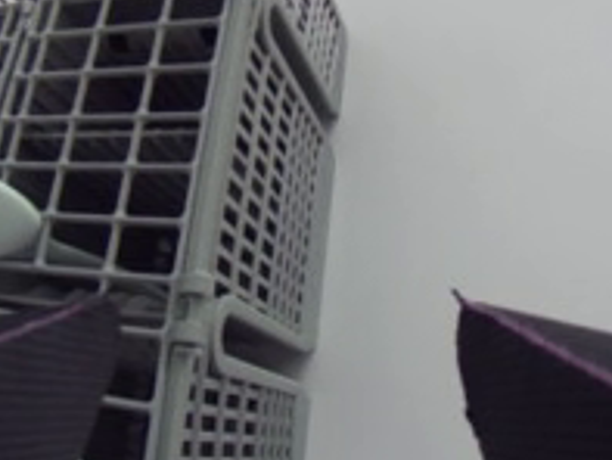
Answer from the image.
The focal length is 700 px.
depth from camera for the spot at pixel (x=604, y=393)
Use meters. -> 0.064 m
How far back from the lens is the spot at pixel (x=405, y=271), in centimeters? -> 27.2 cm
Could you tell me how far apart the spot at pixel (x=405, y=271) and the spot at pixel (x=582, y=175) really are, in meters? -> 0.080 m
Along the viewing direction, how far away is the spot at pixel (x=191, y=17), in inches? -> 7.6 in
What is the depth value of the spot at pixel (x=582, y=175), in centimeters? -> 26.3 cm
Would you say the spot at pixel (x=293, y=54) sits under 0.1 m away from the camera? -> no
